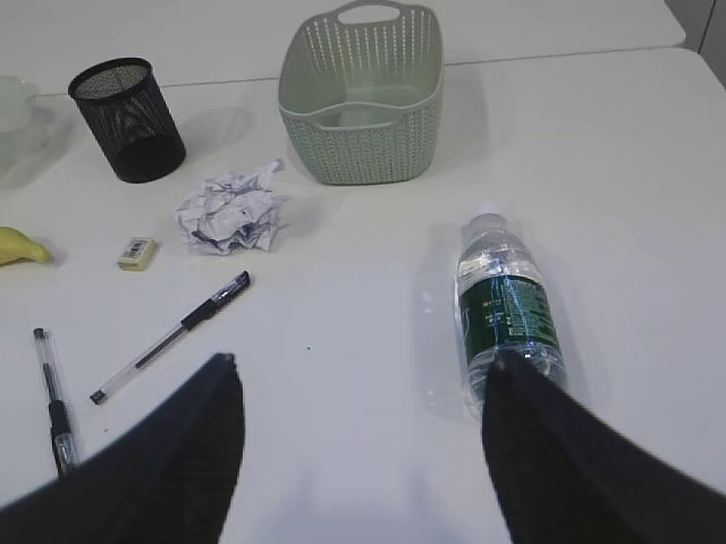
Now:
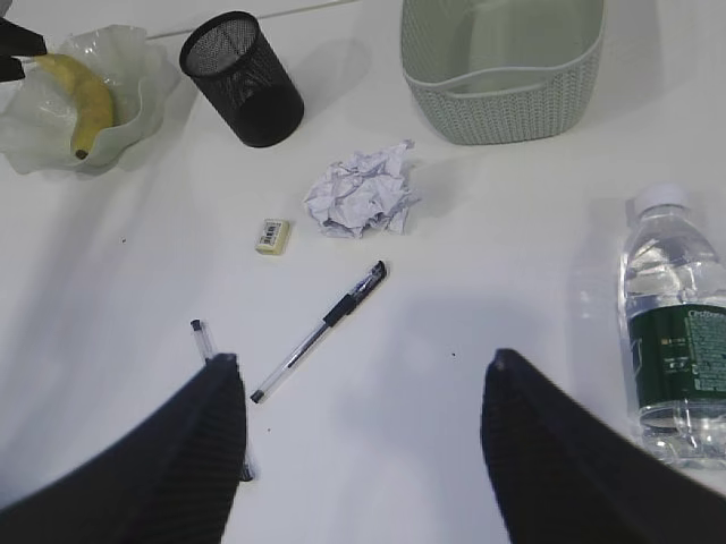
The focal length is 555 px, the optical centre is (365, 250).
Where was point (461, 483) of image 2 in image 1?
[307, 460]
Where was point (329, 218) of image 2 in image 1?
[198, 229]
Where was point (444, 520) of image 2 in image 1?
[286, 497]
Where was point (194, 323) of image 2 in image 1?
[37, 332]
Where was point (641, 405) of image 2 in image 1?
[469, 362]
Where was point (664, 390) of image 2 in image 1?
[485, 340]
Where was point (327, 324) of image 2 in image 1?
[184, 327]
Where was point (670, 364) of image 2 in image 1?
[490, 319]
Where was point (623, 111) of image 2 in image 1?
[459, 166]
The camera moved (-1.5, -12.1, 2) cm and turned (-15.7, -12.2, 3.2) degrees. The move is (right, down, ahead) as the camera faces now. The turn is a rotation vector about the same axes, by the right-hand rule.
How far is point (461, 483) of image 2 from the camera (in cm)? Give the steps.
In image 1: (307, 460)
Lens distortion: small
Corrected for the turn = (307, 460) rotated by (15.7, 12.2, -3.2) degrees = (433, 298)
Disparity in y = 298 - 483 = -185 px
Pixels from centre = 298 - 250 = 48 px
Depth = (focal length · move down - pixels from centre · move ahead) / disparity = (555 · (-12.1) - 48 · 2) / (-185) = (-6715.5 - 96) / (-185) = -6811.5 / (-185) = 36.8 cm
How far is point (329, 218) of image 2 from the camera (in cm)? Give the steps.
In image 1: (198, 229)
Lens distortion: small
Corrected for the turn = (198, 229) rotated by (15.7, 12.2, -3.2) degrees = (312, 81)
Disparity in y = 81 - 218 = -137 px
Pixels from centre = 81 - 250 = -169 px
Depth = (focal length · move down - pixels from centre · move ahead) / disparity = (555 · (-12.1) - (-169) · 2) / (-137) = (-6715.5 - (-338)) / (-137) = -6377.5 / (-137) = 46.6 cm
